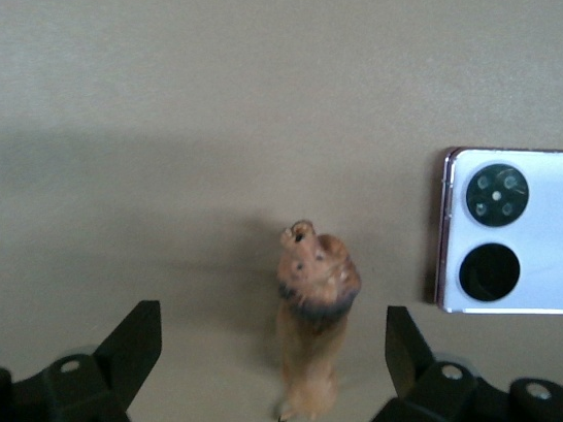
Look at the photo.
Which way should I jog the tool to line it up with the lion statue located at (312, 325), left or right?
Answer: right
